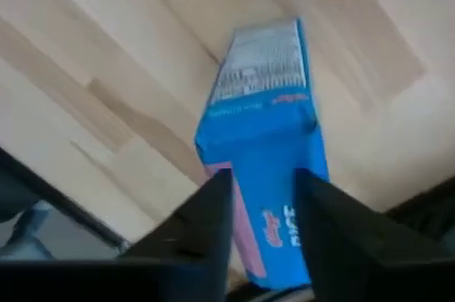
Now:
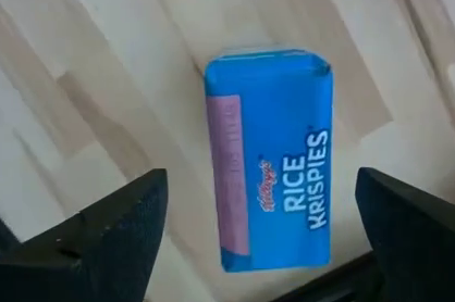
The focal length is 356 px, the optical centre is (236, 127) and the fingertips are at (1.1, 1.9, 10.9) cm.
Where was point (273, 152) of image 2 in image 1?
[273, 203]
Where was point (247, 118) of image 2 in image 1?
[243, 181]
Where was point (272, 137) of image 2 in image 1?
[270, 191]
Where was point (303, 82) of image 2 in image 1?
[291, 137]
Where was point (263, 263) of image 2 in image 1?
[279, 282]
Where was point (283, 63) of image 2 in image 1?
[270, 115]
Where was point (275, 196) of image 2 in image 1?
[281, 235]
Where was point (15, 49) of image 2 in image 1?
[42, 66]
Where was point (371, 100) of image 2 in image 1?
[401, 57]
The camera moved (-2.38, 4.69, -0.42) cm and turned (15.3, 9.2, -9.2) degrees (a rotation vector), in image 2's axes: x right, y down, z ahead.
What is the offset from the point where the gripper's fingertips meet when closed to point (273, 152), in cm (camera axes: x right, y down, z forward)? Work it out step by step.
Match in image 1: (273, 203)
Lens distortion: small
Corrected for the turn = (273, 203) rotated by (-15.3, -9.2, 9.2) degrees = (194, 312)
Disparity in y = 312 - 152 = 160 px
Pixels from centre = 312 - 127 = 185 px
Depth = (focal length * move down - pixels from centre * move ahead) / disparity = (356 * 4.69 - 185 * (-0.42)) / 160 = (1669.64 - (-77.7)) / 160 = 1747.34 / 160 = 10.9 cm
Right of the camera = (x - centre x) * depth / focal length = (273 - 236) * 10.9 / 356 = 1.1 cm
Down from the camera = (y - centre y) * depth / focal length = (152 - 127) * 10.9 / 356 = 0.8 cm
From the fingertips = (right, down, depth) - fingertips = (1.1, 0.8, 10.9) - (1.1, 1.9, 10.9) = (0.0, -1.1, 0.0) cm
Between the fingers? maybe
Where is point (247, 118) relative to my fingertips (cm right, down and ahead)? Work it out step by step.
Match in image 1: (243, 181)
Lens distortion: small
Corrected for the turn = (243, 181) rotated by (-15.3, -9.2, 9.2) degrees = (166, 282)
Disparity in y = 282 - 118 = 164 px
Pixels from centre = 282 - 127 = 155 px
Depth = (focal length * move down - pixels from centre * move ahead) / disparity = (356 * 4.69 - 155 * (-0.42)) / 164 = (1669.64 - (-65.1)) / 164 = 1734.74 / 164 = 10.6 cm
Right of the camera = (x - centre x) * depth / focal length = (247 - 236) * 10.6 / 356 = 0.3 cm
Down from the camera = (y - centre y) * depth / focal length = (118 - 127) * 10.6 / 356 = -0.3 cm
From the fingertips = (right, down, depth) - fingertips = (0.3, -0.3, 10.6) - (1.1, 1.9, 10.9) = (-0.8, -2.2, -0.3) cm
Between the fingers? no
